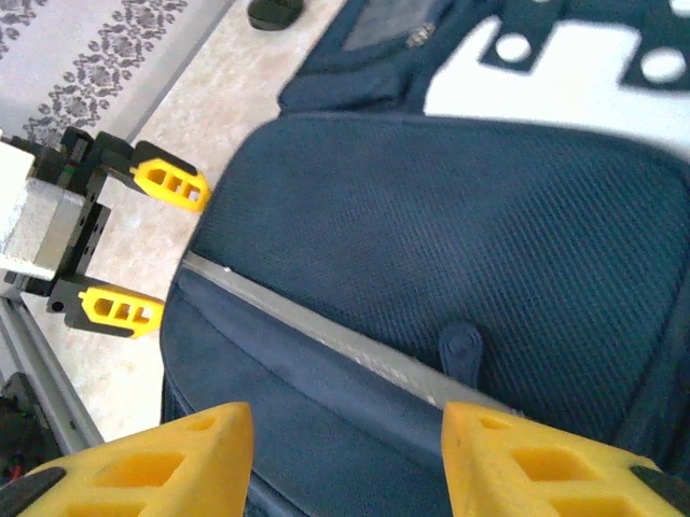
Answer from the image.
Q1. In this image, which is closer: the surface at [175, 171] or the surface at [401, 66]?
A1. the surface at [401, 66]

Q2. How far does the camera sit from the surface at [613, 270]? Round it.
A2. 13 cm

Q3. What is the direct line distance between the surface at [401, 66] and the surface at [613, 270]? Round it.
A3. 15 cm

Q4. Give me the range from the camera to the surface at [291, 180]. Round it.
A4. 21 cm

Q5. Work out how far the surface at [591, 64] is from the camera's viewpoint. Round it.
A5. 18 cm

